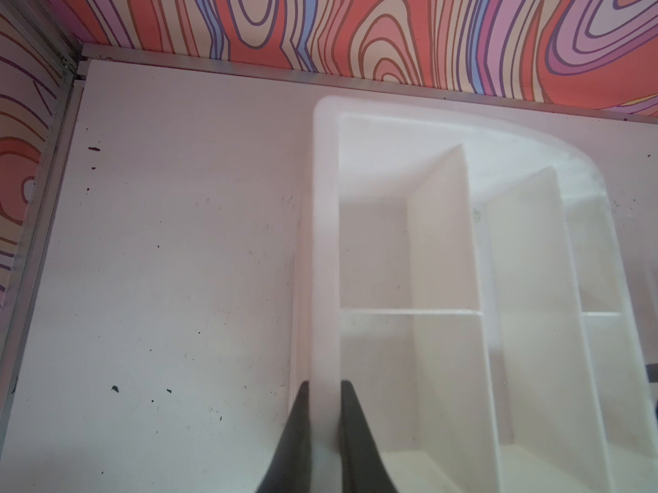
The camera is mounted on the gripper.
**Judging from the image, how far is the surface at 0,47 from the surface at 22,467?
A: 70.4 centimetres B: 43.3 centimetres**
B

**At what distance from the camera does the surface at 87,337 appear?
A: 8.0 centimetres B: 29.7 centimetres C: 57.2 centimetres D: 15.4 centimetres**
B

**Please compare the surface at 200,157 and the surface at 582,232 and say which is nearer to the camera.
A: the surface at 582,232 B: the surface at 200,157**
A

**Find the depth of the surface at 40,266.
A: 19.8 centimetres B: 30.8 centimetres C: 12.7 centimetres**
B

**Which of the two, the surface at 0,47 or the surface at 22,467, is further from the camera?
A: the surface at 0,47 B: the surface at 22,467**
A

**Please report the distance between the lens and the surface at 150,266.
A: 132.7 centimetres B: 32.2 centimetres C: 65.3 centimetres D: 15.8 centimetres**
B

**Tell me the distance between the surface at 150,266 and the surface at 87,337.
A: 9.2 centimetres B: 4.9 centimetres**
A

